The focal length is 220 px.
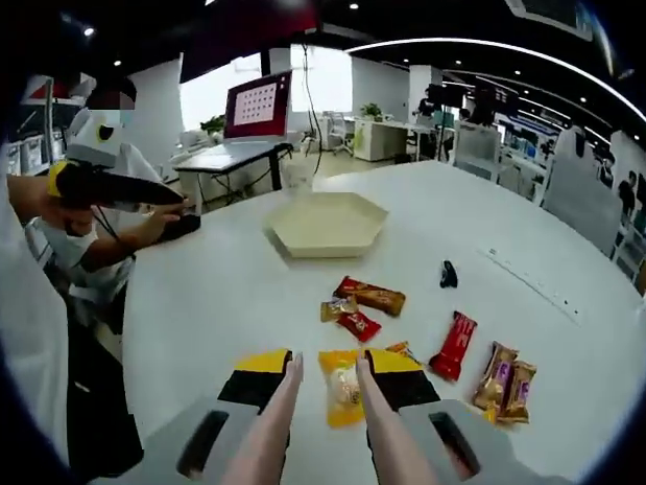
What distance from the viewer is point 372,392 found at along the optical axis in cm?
6.6

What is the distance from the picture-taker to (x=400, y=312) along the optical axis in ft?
0.80

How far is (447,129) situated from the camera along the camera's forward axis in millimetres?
3009

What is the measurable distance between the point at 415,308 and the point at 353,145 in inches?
160.10

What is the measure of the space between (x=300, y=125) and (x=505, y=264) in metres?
4.91

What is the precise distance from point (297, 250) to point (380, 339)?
0.533 feet

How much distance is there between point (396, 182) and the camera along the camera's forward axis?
2.037 feet

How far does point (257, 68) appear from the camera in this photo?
318.9 cm

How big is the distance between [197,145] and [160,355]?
6.757ft

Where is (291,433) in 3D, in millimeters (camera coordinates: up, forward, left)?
(-163, 135, 28)

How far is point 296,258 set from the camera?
0.33 m

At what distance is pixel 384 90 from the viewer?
4675 mm

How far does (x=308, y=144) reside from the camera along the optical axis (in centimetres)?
416.5

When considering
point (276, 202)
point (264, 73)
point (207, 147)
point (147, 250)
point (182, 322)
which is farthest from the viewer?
point (207, 147)

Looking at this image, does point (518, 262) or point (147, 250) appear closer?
point (518, 262)

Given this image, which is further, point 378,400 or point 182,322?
point 182,322

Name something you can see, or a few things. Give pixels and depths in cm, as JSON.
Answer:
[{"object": "small red candy", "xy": [357, 324], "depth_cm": 22.1}, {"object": "yellow snack packet", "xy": [342, 392], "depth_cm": 15.9}, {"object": "beige hexagonal container", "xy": [327, 222], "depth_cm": 41.1}, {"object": "red bar", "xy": [453, 345], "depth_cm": 18.5}, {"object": "orange-brown bar", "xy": [372, 295], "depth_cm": 25.4}, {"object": "white table", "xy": [200, 293], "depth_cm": 27.3}]

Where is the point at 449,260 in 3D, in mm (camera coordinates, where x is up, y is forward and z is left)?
(-27, 300, -195)
